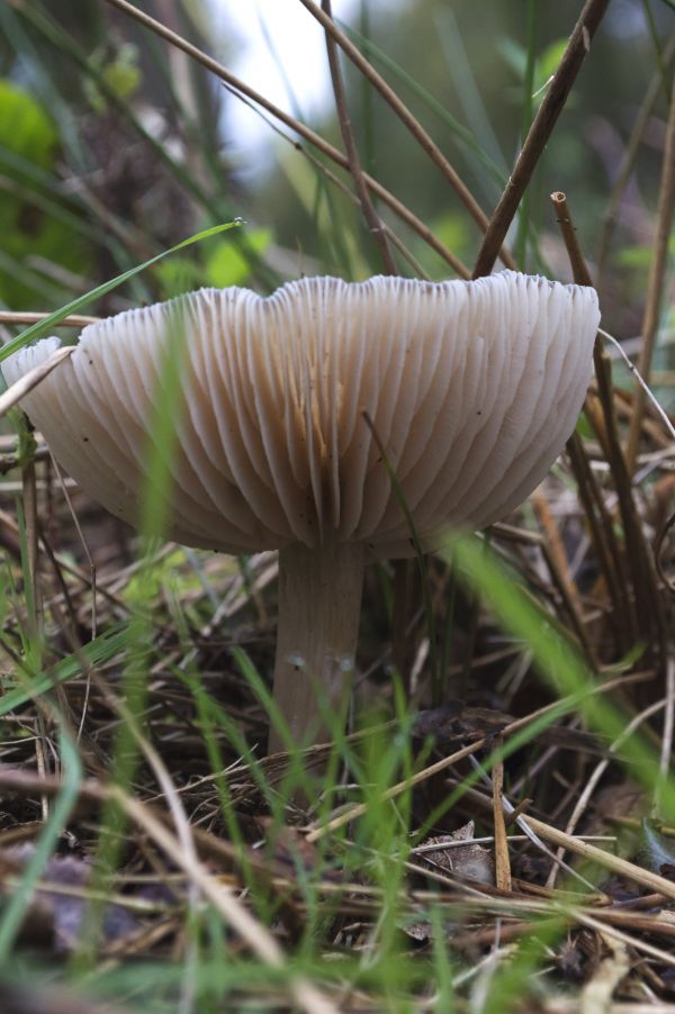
Question: what is distance of the dry stick at [615, 458] to the camera
Use mm.
Answer: Roughly 174 millimeters

Question: what length is the dry stick at [615, 458]
Use mm.
Answer: Roughly 68 millimeters

